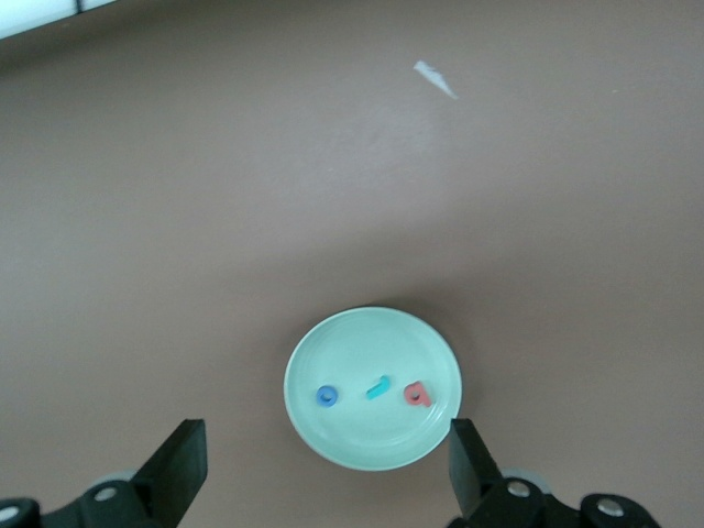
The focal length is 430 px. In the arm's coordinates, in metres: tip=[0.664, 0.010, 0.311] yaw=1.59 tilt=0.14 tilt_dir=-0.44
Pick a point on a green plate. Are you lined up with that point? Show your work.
Green plate: at (372, 382)
Going straight down, the gripper lands at: (363, 264)
Gap right in the picture: about 0.008 m
Gap up in the picture: about -0.138 m
Picture right, in the arm's axes = (cos(yaw), sin(yaw)) = (cos(1.59), sin(1.59)) = (-0.019, 1.000)
Picture up, in the arm's axes = (-sin(yaw), cos(yaw)) = (-1.000, -0.019)
Move = gap right * picture right + gap up * picture up = 0.008 * (-0.019, 1.000) + (-0.138) * (-1.000, -0.019) = (0.138, 0.011) m
Target = tip + move = (0.664, 0.010) + (0.138, 0.011) = (0.802, 0.021) m
Distance to move = sqrt(0.138^2 + 0.011^2) = 0.138 m
Lined up (within 0.02 m)? 0.138 >= 0.02, so no
